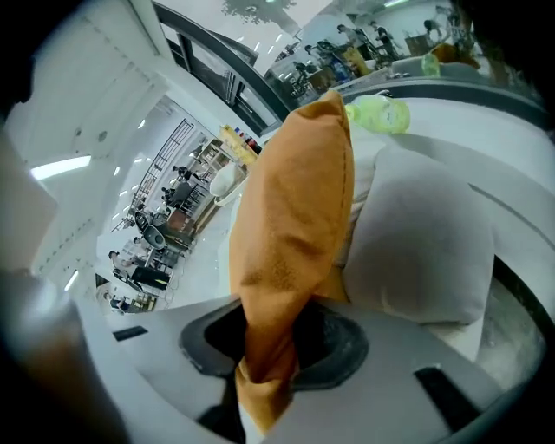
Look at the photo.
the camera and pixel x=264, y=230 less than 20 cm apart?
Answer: Yes
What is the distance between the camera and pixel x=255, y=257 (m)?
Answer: 0.076 m
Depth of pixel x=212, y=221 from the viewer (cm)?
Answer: 239.4 cm
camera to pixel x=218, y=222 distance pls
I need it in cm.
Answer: 210.6 cm
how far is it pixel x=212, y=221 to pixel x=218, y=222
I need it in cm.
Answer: 39.3 cm
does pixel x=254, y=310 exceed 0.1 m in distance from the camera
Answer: No
